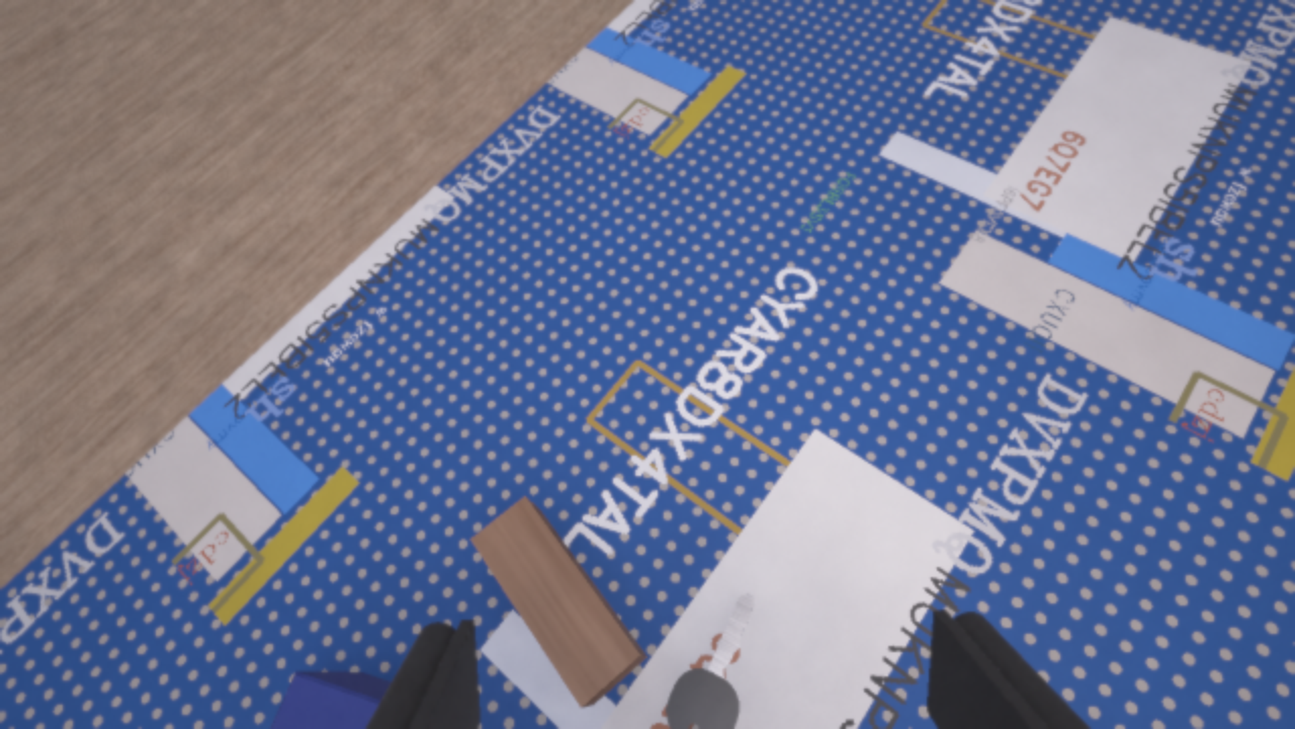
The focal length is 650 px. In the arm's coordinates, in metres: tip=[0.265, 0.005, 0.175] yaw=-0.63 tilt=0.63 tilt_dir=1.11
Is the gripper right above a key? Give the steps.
Key: pixel (709, 687)
Where the gripper would land if it went straight down: (719, 671)
Error right in the picture ≈ -0.005 m
Error up in the picture ≈ -0.005 m
Picture right, in the arm's axes = (cos(yaw), sin(yaw)) = (cos(-0.63), sin(-0.63)) = (0.808, -0.589)
Picture up, in the arm's axes = (-sin(yaw), cos(yaw)) = (0.589, 0.808)
Move = error right × picture right + error up × picture up = -0.005 × (0.808, -0.589) + (-0.005) × (0.589, 0.808) = (-0.007, -0.001) m
New position = tip + move = (0.265, 0.005) + (-0.007, -0.001) = (0.258, 0.004) m
Length of the move = √((-0.007)² + (-0.001)²) = 0.007 m
Lined up (within 0.02 m)? 0.007 < 0.02, so yes
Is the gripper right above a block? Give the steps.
Block: pixel (559, 602)
Where the gripper would land if it went straight down: (719, 671)
Error right in the picture ≈ -0.059 m
Error up in the picture ≈ 0.025 m
Picture right, in the arm's axes = (cos(yaw), sin(yaw)) = (cos(-0.63), sin(-0.63)) = (0.808, -0.589)
Picture up, in the arm's axes = (-sin(yaw), cos(yaw)) = (0.589, 0.808)
Move = error right × picture right + error up × picture up = -0.059 × (0.808, -0.589) + 0.025 × (0.589, 0.808) = (-0.033, 0.055) m
New position = tip + move = (0.265, 0.005) + (-0.033, 0.055) = (0.232, 0.060) m
Length of the move = √((-0.033)² + 0.055²) = 0.064 m
Lined up (within 0.02 m)? 0.064 ≥ 0.02, so no
